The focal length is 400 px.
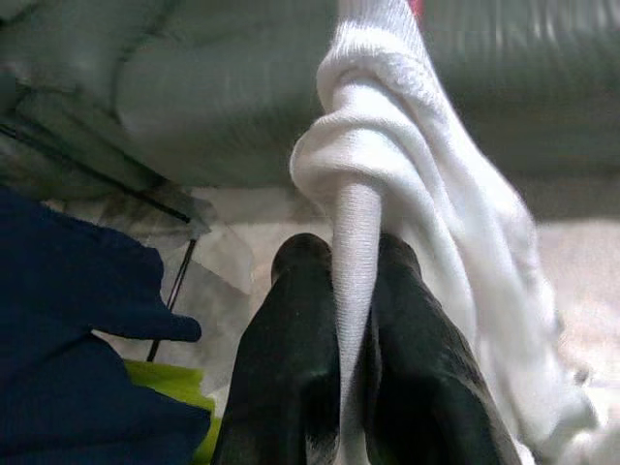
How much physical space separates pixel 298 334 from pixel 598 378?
785 mm

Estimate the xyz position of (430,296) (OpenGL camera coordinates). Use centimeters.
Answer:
(2.0, -1.1, -6.5)

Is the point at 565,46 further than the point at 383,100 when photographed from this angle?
Yes

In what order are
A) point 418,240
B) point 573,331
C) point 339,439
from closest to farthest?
point 339,439, point 418,240, point 573,331

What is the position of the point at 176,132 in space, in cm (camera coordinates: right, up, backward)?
(-28.1, 21.1, -81.5)

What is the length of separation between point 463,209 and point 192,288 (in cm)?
101.8

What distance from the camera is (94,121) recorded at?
861 mm

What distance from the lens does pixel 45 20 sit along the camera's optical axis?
821 millimetres

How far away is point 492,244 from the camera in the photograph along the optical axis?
0.363 ft

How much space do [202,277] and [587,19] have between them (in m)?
0.94

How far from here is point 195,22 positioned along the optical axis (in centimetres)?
85.8

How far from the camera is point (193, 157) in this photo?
880 mm

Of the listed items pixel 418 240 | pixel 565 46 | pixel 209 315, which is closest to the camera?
pixel 418 240

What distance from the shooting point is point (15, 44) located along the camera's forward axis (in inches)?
32.32

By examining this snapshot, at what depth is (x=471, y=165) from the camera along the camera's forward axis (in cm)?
9.9

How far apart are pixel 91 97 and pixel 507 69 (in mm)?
778

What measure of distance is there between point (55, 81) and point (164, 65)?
0.731 feet

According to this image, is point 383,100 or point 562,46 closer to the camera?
point 383,100

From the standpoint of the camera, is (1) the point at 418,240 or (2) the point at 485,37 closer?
(1) the point at 418,240

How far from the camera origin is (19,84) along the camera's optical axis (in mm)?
822

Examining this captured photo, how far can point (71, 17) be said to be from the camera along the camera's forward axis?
2.650 ft

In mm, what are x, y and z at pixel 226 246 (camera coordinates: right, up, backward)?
(-231, -37, -1067)

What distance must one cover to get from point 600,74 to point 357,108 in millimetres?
617
